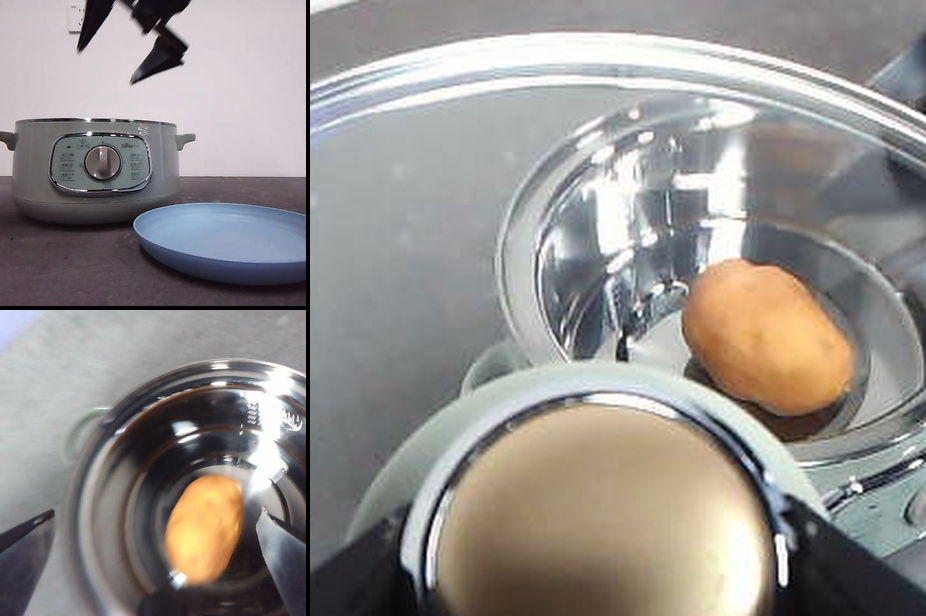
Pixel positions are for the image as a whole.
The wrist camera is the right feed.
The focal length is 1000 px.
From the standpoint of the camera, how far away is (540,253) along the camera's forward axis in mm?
477

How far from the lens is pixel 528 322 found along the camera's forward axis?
45.1cm

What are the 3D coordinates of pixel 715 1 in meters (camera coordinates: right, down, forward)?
(0.079, -0.247, 0.814)

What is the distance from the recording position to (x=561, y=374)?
0.114 m

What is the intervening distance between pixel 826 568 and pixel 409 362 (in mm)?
518

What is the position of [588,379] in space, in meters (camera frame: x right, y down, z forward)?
(-0.003, 0.008, 0.114)

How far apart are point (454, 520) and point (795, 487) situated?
0.129 ft

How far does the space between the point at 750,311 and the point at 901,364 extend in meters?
0.084

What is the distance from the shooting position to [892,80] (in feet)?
1.296

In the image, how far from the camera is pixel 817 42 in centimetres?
77.2

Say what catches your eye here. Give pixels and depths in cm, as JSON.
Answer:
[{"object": "potato", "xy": [764, 335], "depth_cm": 47.8}, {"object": "steamer", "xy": [583, 241], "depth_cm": 50.4}]

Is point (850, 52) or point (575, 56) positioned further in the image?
point (850, 52)

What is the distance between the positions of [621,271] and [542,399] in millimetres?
406

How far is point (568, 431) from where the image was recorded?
10.8 centimetres

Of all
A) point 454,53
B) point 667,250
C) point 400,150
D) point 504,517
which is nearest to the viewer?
point 504,517

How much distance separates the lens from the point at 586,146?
49.4 centimetres

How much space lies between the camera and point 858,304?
0.528 meters

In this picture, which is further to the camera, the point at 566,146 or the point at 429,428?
the point at 566,146
